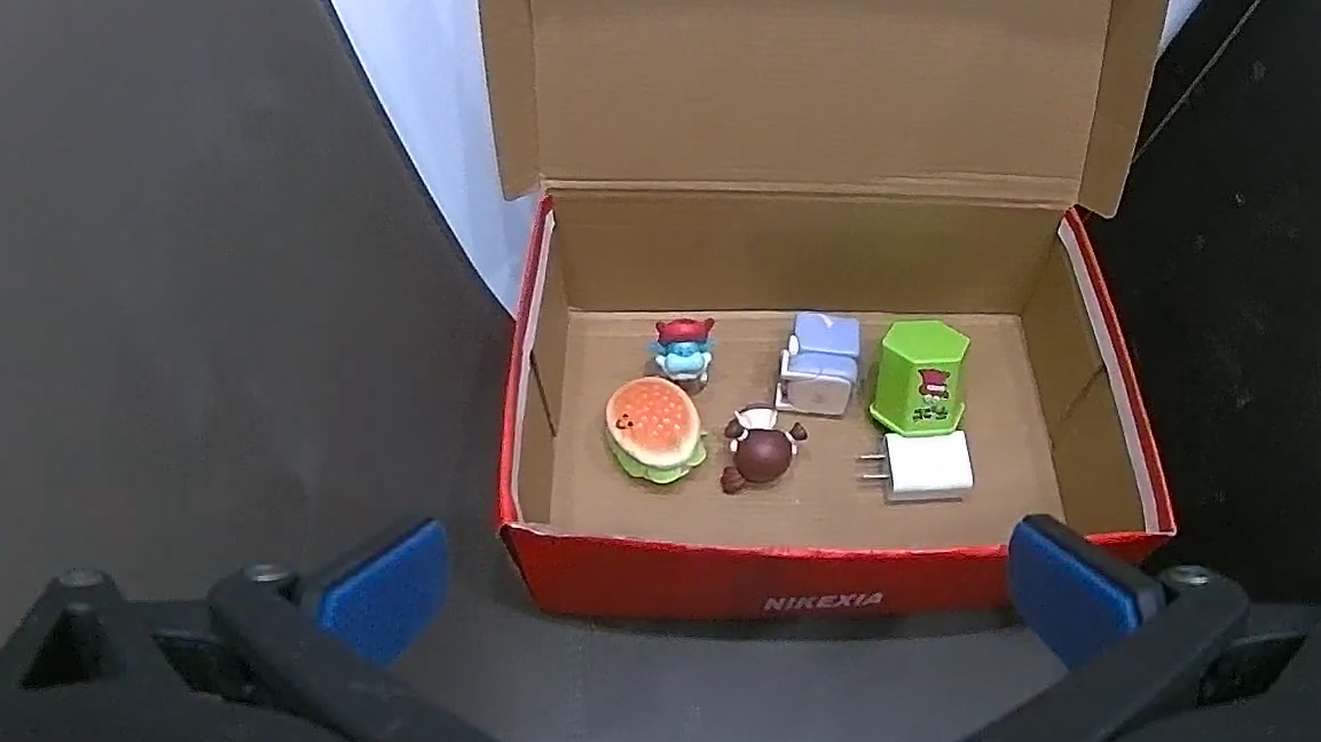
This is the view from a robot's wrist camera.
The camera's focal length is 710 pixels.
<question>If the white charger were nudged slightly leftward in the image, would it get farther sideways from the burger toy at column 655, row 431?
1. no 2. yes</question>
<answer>1.</answer>
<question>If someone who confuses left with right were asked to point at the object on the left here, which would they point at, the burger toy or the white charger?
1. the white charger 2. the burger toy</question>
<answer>1.</answer>
